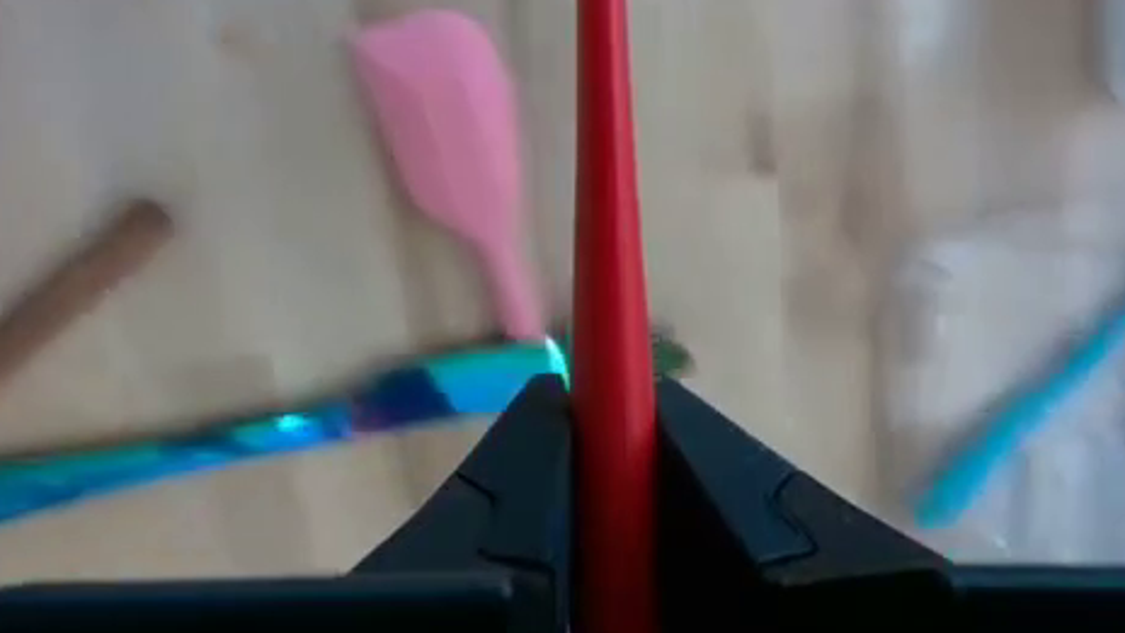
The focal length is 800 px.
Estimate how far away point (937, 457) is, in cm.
31.9
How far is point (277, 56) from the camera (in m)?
0.22
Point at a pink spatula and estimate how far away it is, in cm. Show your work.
Location: (430, 64)
Opposite edges: (414, 14), (528, 339)
Apparent size = √((528 - 414)² + (339 - 14)²) = 344 px
Physical size ≈ 10.3 cm
Depth = focal length × physical size / apparent size = 800 × 10.3 / 344 = 24.0 cm
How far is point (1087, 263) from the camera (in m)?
0.32
